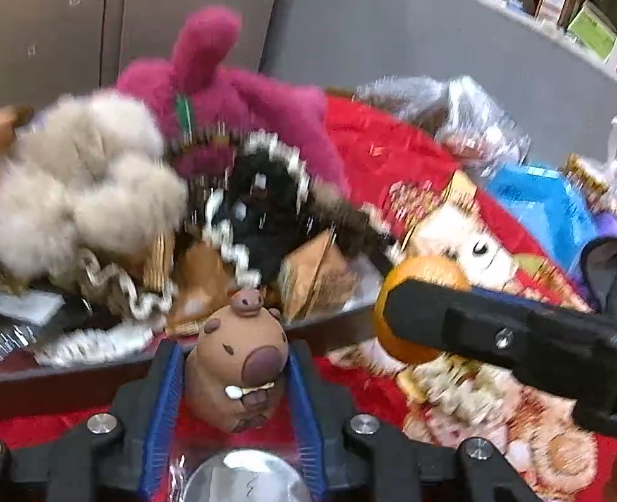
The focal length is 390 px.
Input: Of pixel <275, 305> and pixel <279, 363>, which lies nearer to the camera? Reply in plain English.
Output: Comparing how far pixel <275, 305> and pixel <279, 363> are from the camera, the nearer is pixel <279, 363>.
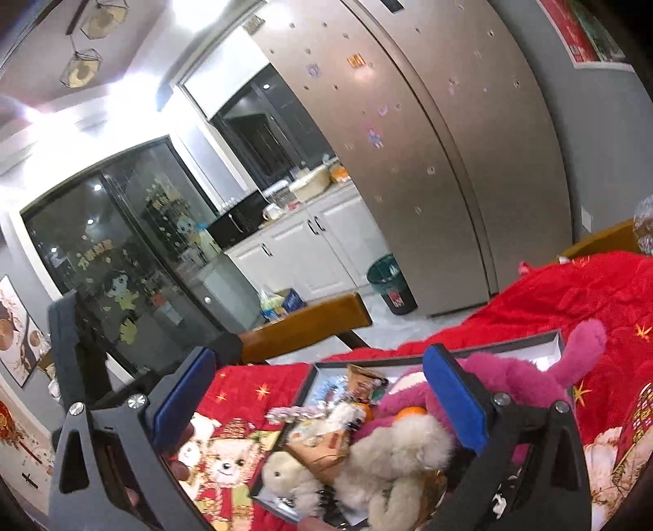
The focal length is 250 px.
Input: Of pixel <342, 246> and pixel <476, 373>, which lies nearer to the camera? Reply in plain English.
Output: Comparing how far pixel <342, 246> and pixel <476, 373> are from the camera, the nearer is pixel <476, 373>.
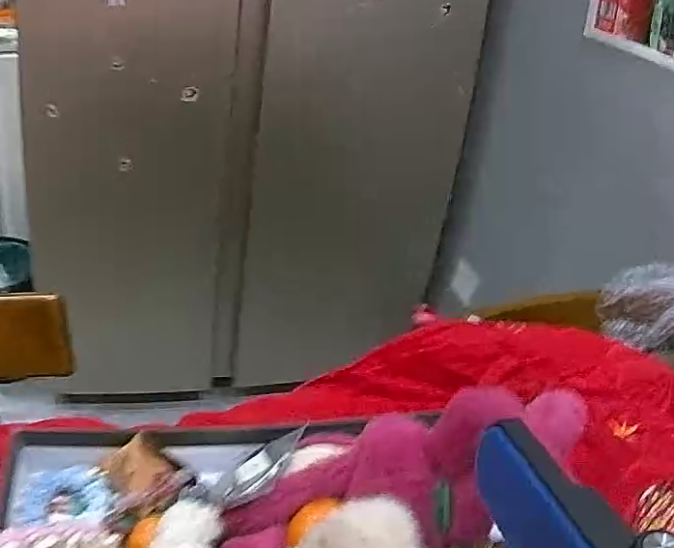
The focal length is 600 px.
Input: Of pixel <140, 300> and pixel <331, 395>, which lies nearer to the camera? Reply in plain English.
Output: Comparing how far pixel <140, 300> and pixel <331, 395> are from the camera, the nearer is pixel <331, 395>.
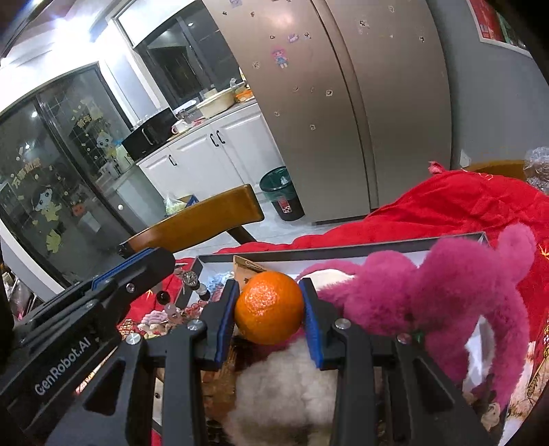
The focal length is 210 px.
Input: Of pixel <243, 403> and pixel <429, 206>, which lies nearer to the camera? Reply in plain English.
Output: Comparing how far pixel <243, 403> and pixel <429, 206> are from the camera, the nearer is pixel <243, 403>.
